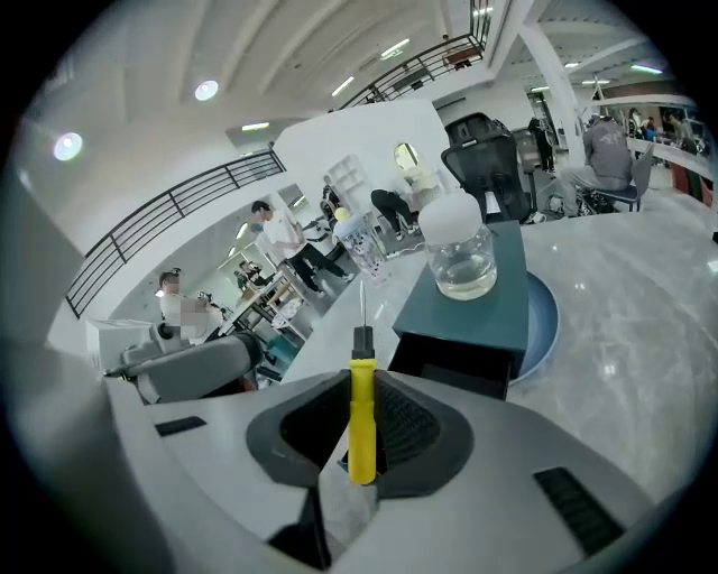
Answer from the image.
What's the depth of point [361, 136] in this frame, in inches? 107.0
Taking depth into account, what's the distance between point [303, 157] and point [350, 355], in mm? 4828
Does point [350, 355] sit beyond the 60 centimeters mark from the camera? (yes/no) No
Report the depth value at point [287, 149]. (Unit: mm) 3444
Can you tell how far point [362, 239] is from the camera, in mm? 412
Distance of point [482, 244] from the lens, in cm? 14.3
